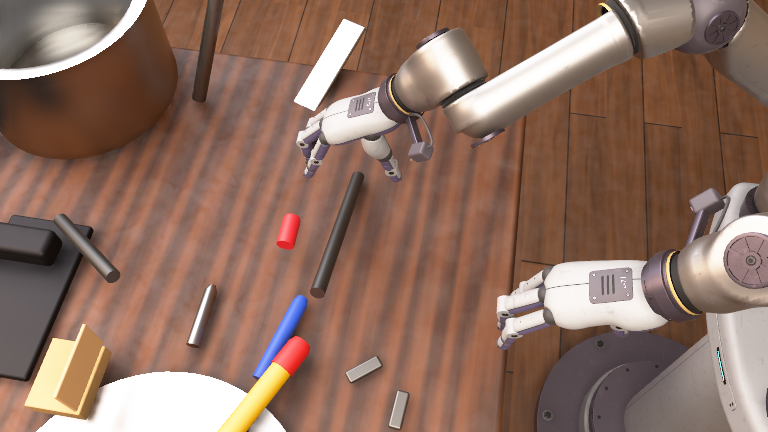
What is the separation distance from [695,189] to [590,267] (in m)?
1.630

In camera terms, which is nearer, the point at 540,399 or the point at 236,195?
the point at 236,195

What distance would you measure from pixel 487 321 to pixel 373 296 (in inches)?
7.11

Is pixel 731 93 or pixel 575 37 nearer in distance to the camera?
pixel 575 37

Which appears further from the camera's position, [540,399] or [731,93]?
[731,93]

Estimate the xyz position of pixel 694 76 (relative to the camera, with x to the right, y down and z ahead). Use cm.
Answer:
(105.4, -47.4, 233.0)

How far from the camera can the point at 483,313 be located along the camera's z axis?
3.489ft

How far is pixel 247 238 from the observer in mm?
1128

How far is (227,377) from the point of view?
1.011 m

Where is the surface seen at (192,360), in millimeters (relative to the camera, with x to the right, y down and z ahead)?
(-286, 216, 1024)

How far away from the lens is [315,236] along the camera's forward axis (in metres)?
1.130

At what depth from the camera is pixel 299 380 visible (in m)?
1.009

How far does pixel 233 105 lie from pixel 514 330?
77.0 cm

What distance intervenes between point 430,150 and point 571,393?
45.08 inches

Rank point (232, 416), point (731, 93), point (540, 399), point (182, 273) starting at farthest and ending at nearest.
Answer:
point (731, 93)
point (540, 399)
point (182, 273)
point (232, 416)

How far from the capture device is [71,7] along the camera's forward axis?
4.301ft

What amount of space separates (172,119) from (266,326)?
1.469ft

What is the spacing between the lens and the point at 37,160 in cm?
120.3

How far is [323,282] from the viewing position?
969 mm

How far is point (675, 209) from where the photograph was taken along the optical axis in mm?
2067

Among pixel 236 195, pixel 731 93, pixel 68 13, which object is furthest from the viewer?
pixel 731 93

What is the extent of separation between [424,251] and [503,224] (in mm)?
142

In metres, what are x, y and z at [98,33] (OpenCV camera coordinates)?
(-0.555, -0.355, 1.335)
